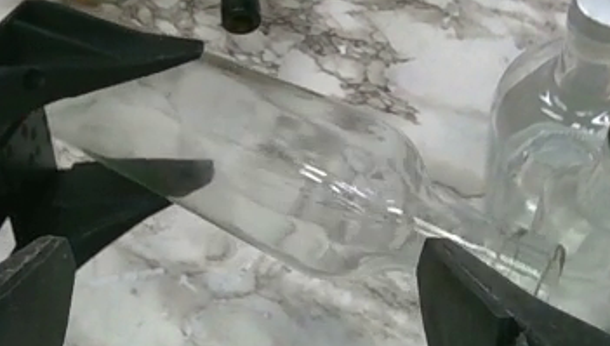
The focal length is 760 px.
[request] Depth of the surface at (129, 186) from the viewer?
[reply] Roughly 33.5 cm.
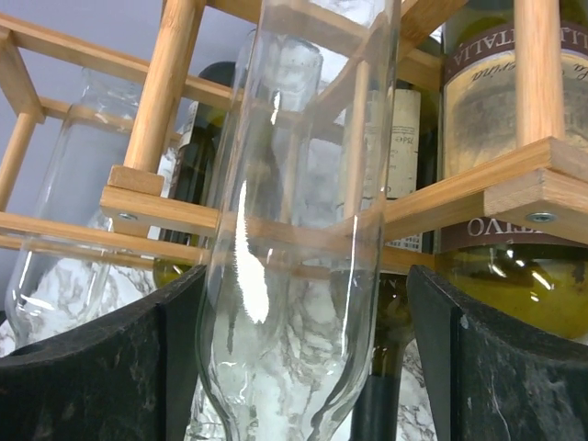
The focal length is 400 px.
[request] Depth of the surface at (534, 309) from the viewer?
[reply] Roughly 14.9 cm.
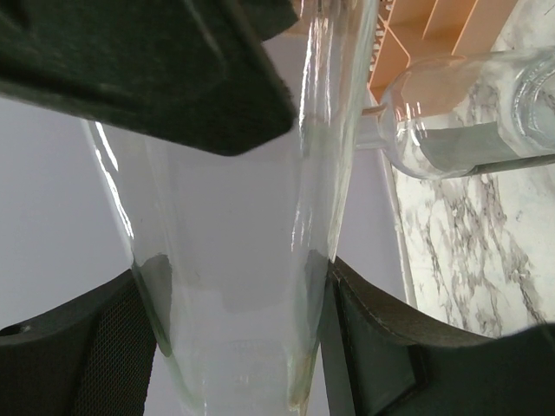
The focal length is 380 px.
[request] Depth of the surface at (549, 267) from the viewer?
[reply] Roughly 36.4 cm.
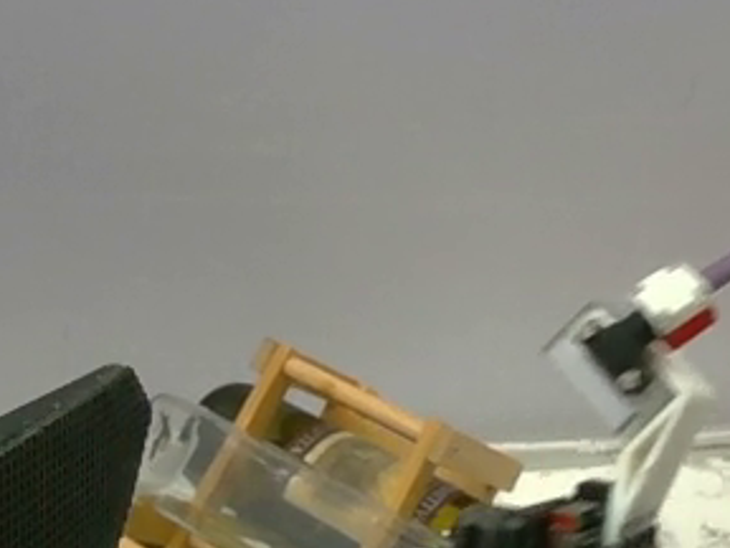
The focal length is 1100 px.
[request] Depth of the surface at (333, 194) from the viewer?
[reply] Roughly 79.6 cm.
